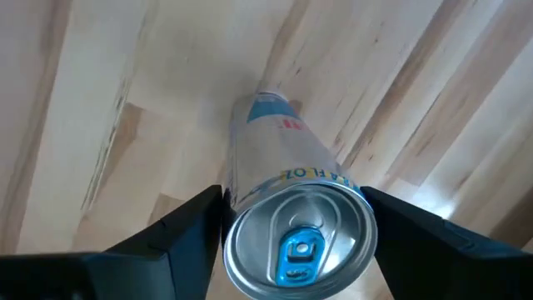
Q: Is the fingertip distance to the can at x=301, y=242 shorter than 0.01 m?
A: No.
